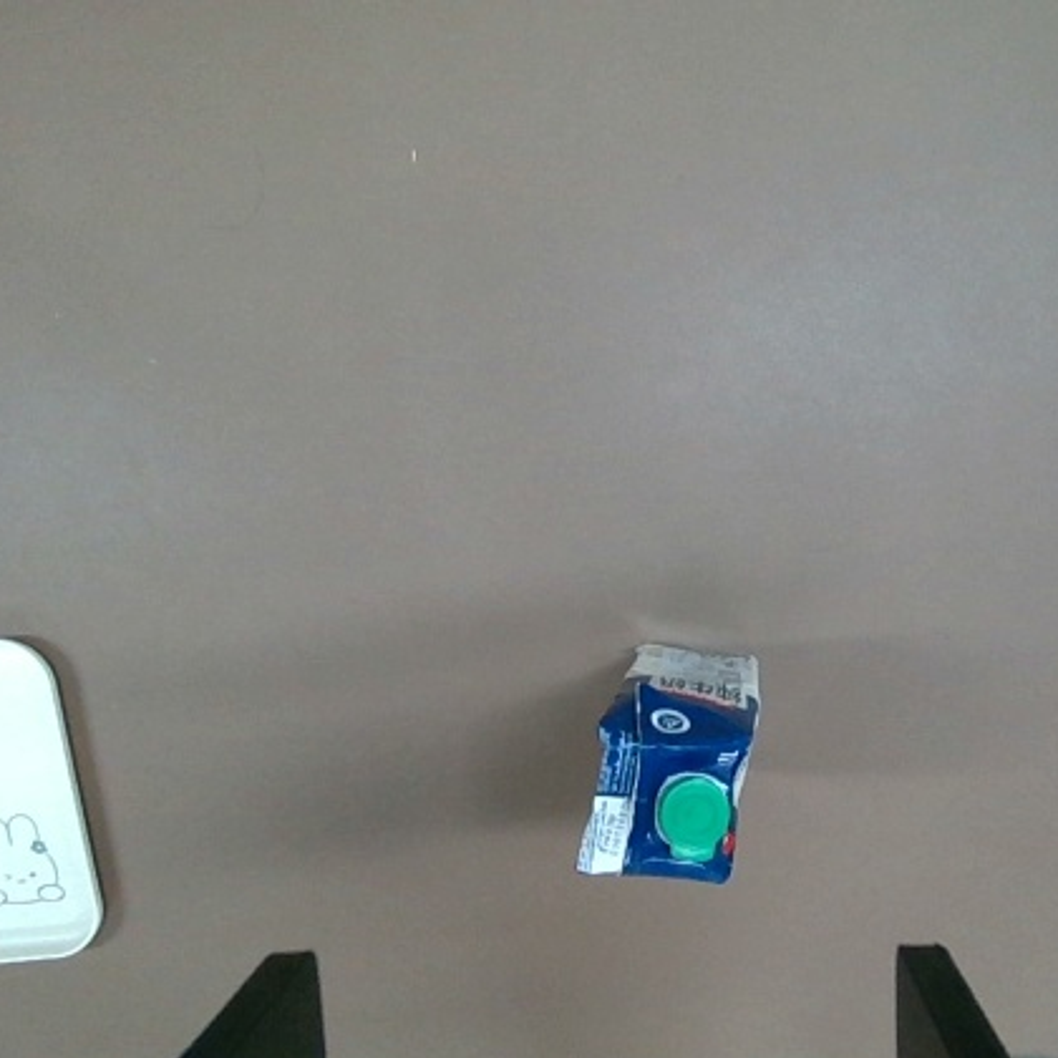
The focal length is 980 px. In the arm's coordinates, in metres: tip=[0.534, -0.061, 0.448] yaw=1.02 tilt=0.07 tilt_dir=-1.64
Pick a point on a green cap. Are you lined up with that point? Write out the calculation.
Green cap: pixel (693, 804)
Where the gripper would land: (693, 596)
Error right in the image ~ 0.006 m
Error up in the image ~ -0.062 m
Image right, in the arm's axes = (cos(yaw), sin(yaw)) = (cos(1.02), sin(1.02)) = (0.523, 0.852)
Image up, in the arm's axes = (-sin(yaw), cos(yaw)) = (-0.852, 0.523)
Move = error right * image right + error up * image up = 0.006 * (0.523, 0.852) + (-0.062) * (-0.852, 0.523) = (0.056, -0.027) m
Target = tip + move = (0.534, -0.061) + (0.056, -0.027) = (0.590, -0.088) m
Length of the move = sqrt(0.056**2 + (-0.027)**2) = 0.062 m
Lined up (within 0.02 m)? 0.062 >= 0.02, so no
